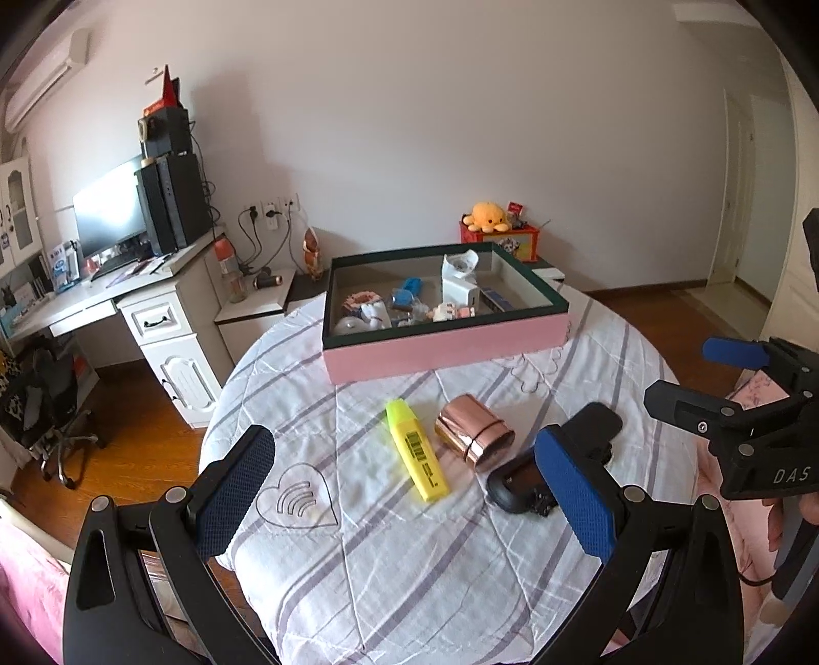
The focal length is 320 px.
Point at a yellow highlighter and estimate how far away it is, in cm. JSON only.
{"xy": [419, 458], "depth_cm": 23.5}
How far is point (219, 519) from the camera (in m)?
0.065
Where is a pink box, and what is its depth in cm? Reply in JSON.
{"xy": [536, 324], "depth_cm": 33.3}
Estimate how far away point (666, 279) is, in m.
1.868
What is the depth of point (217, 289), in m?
1.112
